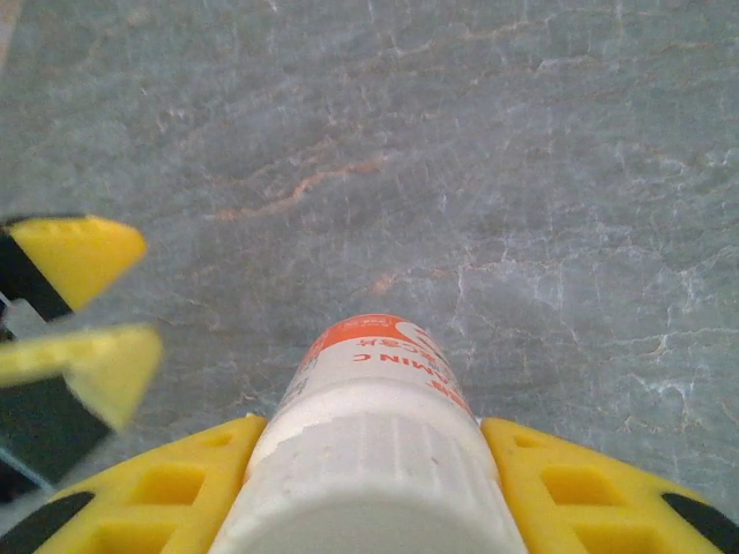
Is the point at (201,126) farther from the camera than the bottle located at (370,439)?

Yes.

How far off is the point at (529,287) from whoever took this picture? Give it in centimeters.

32.2 centimeters.

What distance is there between the point at (435,281) and the bottle located at (370,439)? Give it in centimeters.

28.4 centimeters.

How far back from the lens is the point at (555,98)? Give it in centimeters.

33.6 centimeters.

Along the viewing direction, how far away is the point at (154,229)? Give it in centimeters.

43.7 centimeters.

